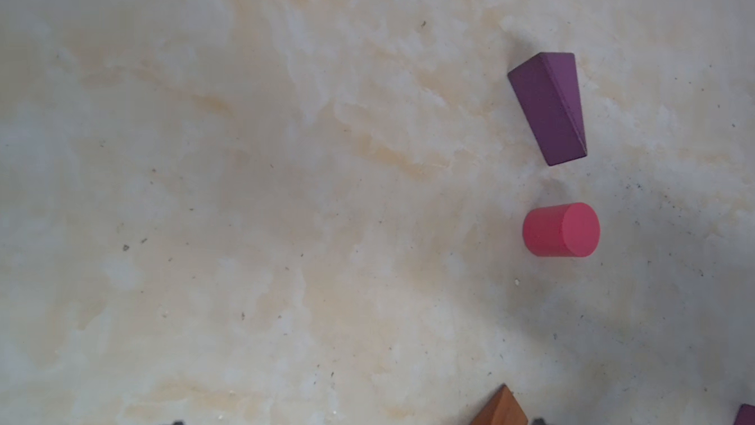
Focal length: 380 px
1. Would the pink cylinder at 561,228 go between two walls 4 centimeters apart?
Yes.
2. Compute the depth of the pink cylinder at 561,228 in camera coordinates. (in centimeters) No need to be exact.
Around 21 centimeters.
